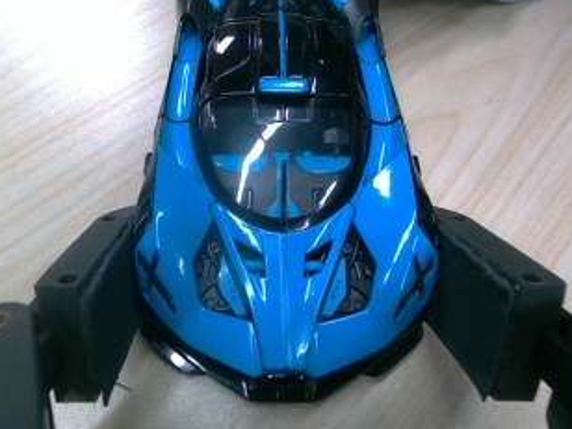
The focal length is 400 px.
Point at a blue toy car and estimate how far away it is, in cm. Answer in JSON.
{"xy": [286, 262], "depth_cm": 7.3}
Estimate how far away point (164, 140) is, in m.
0.084
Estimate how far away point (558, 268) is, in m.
0.111
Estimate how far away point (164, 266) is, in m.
0.076
